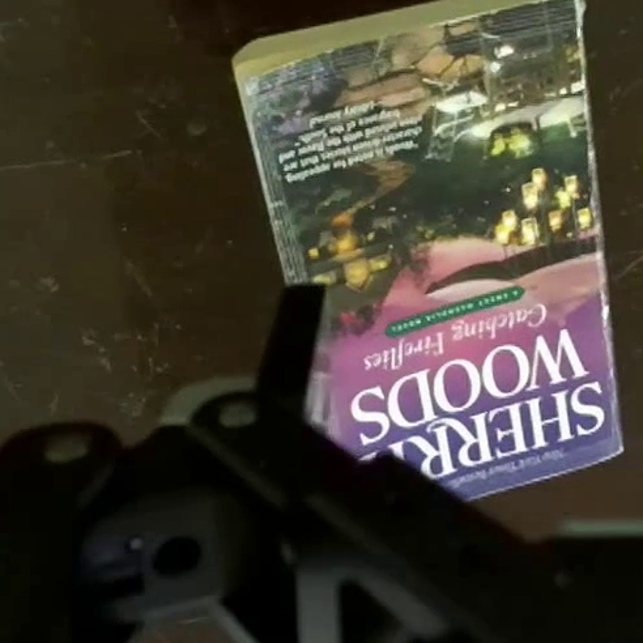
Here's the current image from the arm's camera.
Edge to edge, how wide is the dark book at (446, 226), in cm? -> 10.0 cm or so.
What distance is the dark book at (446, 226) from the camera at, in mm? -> Looks like 295 mm.
